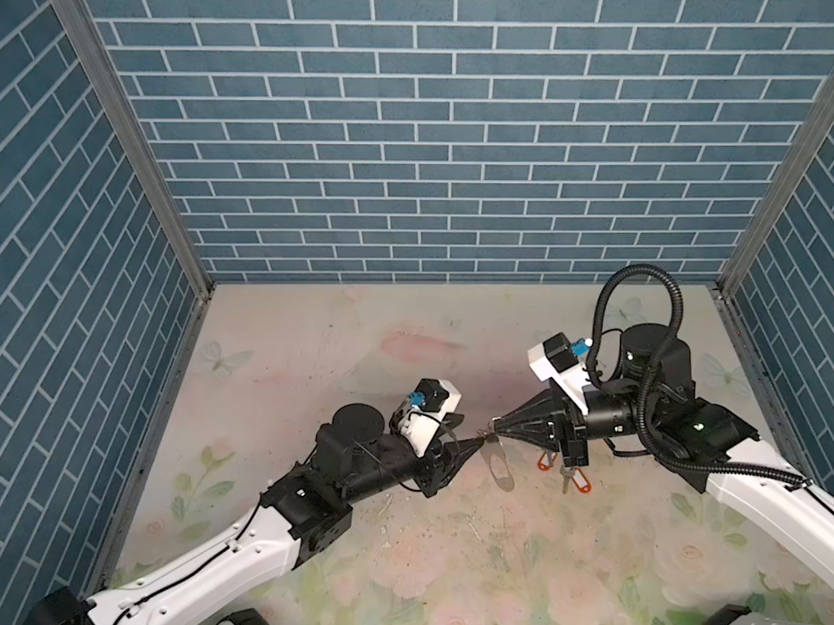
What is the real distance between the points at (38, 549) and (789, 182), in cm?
138.8
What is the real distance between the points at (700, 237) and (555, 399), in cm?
74.8
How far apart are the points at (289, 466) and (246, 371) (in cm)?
24.0
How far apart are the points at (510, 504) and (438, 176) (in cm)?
61.4
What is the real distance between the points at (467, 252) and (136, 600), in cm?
90.6
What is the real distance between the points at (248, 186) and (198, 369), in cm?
37.4
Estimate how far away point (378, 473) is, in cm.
64.2
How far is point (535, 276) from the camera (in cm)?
127.1
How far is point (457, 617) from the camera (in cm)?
80.6
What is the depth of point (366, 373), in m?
1.090
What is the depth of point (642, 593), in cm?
82.8
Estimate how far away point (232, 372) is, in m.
1.083
